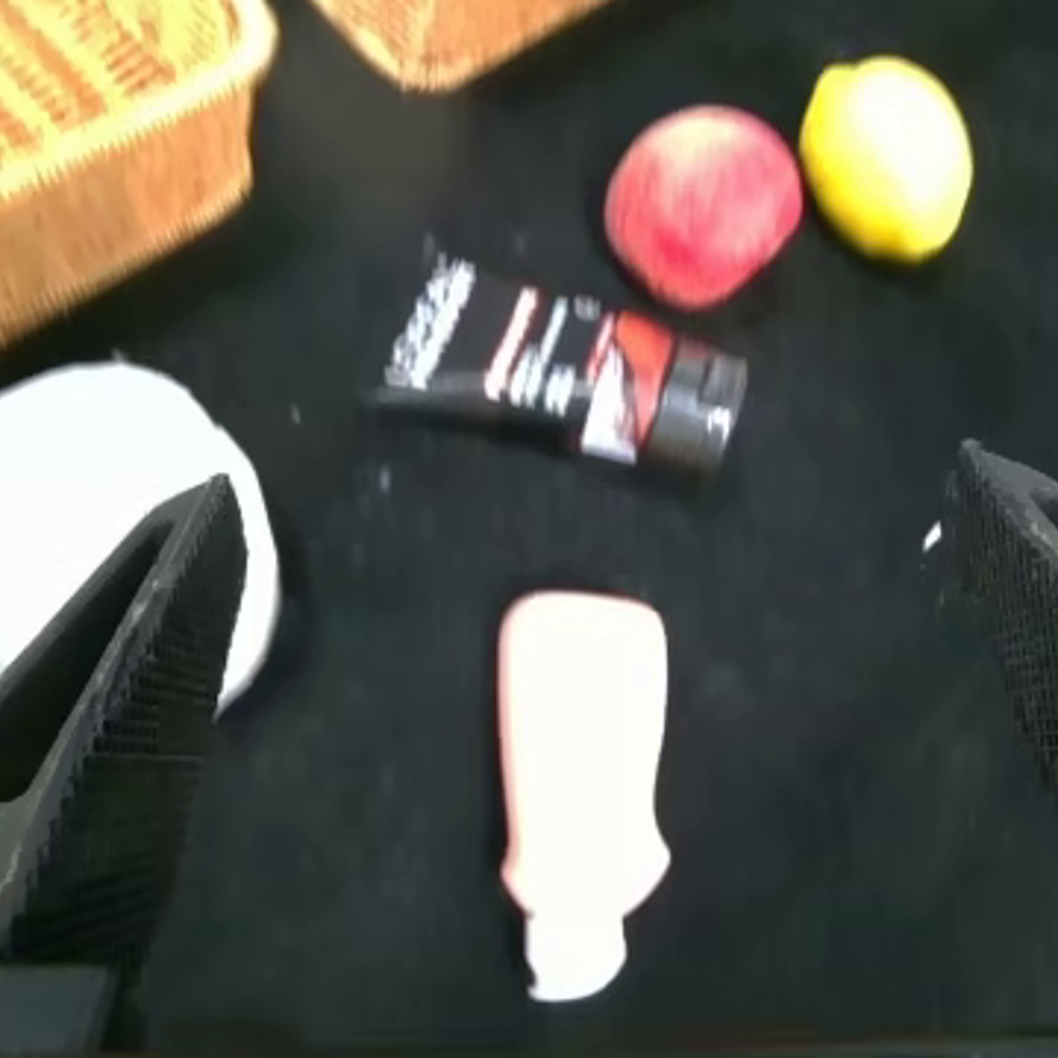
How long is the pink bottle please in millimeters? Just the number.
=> 115
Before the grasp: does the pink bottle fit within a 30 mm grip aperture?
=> no
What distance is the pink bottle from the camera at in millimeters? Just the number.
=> 280
